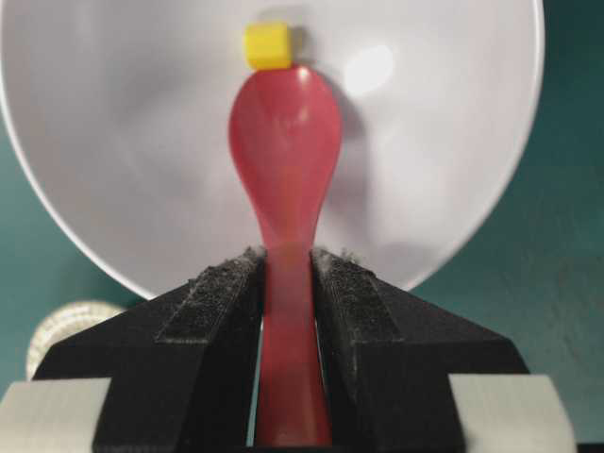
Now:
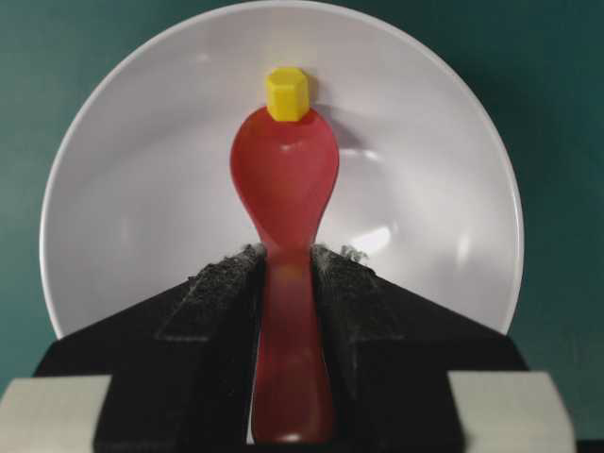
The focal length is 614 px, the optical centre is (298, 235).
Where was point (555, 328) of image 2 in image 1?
[593, 149]
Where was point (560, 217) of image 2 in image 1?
out of view
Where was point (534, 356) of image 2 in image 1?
[566, 181]
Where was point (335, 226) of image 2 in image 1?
[338, 29]
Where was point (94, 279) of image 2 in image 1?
[60, 84]
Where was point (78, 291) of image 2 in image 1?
[41, 95]
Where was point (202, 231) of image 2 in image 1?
[186, 38]
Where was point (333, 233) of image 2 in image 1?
[336, 37]
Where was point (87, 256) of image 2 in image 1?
[49, 56]
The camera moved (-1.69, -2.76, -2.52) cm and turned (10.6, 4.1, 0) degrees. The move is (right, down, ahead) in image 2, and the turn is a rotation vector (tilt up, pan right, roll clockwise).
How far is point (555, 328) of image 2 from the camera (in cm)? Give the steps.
Match in image 1: (593, 149)
Lens distortion: small
With the camera's turn undone = (593, 149) rotated by (-10.6, -4.1, 0) degrees = (538, 264)
Shift in y = 264 - 328 = -64 px
Pixels from centre = 264 - 235 = 29 px
Depth = (focal length * move down - pixels from centre * move ahead) / shift = (614 * (-2.76) - 29 * (-2.52)) / (-64) = (-1694.64 - (-73.08)) / (-64) = -1621.56 / (-64) = 25.3 cm
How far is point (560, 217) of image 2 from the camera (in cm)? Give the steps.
Match in image 1: out of view, so can't triangulate
Depth by eye ≈ 25.3 cm
